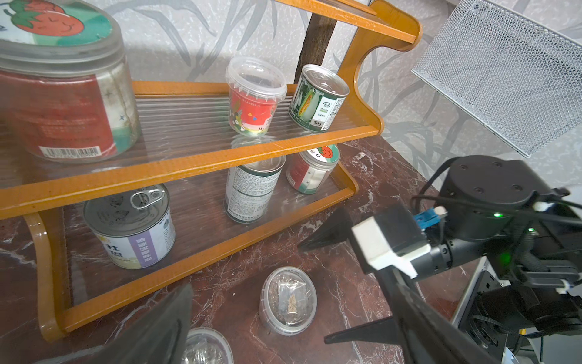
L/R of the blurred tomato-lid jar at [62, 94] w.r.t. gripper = left
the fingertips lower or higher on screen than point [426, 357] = higher
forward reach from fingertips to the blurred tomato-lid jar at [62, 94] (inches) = 3
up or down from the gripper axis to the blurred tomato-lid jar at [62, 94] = up
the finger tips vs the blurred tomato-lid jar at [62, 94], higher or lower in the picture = lower
